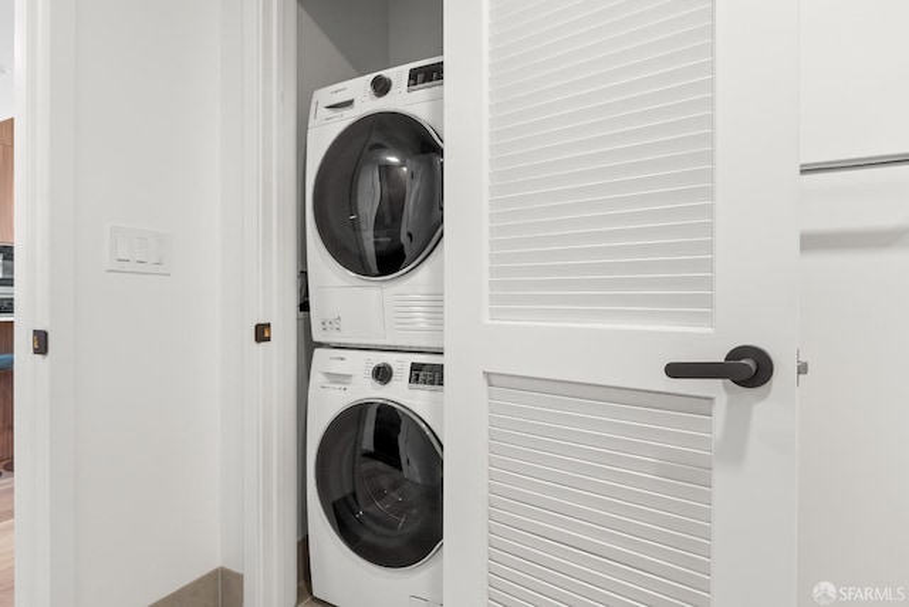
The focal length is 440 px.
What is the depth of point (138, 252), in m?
1.17
